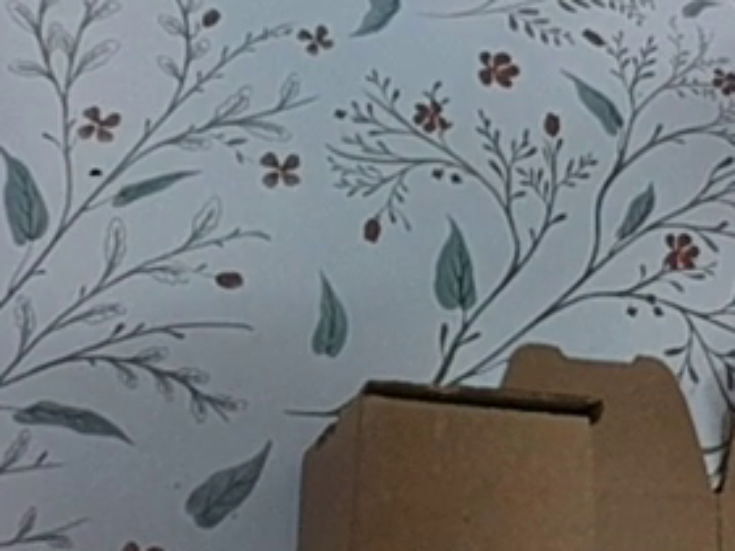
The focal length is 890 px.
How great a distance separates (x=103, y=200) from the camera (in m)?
0.276

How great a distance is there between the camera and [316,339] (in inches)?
10.81

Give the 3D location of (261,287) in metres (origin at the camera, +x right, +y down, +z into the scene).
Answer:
(-0.033, 0.004, 0.277)

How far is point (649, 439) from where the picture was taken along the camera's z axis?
0.932ft

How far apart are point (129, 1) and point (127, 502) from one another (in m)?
0.173

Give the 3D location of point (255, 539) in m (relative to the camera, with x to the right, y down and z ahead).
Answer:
(-0.033, 0.076, 0.250)

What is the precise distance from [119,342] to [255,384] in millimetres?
43

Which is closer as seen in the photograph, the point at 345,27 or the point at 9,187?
the point at 9,187

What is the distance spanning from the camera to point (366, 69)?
31.3 centimetres

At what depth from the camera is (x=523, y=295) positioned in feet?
0.965

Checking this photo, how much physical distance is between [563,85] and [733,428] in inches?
5.62

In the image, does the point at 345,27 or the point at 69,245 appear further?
the point at 345,27

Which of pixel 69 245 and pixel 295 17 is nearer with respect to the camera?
pixel 69 245

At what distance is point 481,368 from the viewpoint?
0.282m

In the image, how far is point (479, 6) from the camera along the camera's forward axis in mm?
335

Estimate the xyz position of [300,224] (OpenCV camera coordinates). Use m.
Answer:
(-0.022, -0.016, 0.287)

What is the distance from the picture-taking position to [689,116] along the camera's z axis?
33.7cm

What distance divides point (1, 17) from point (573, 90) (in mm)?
214

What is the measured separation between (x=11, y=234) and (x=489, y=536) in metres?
0.178

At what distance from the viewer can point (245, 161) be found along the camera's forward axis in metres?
0.291

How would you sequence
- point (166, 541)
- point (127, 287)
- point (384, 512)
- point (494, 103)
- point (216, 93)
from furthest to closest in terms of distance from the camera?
point (494, 103), point (216, 93), point (127, 287), point (166, 541), point (384, 512)

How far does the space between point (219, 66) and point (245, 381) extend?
11.1 cm

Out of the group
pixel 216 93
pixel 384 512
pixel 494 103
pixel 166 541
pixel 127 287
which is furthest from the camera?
pixel 494 103
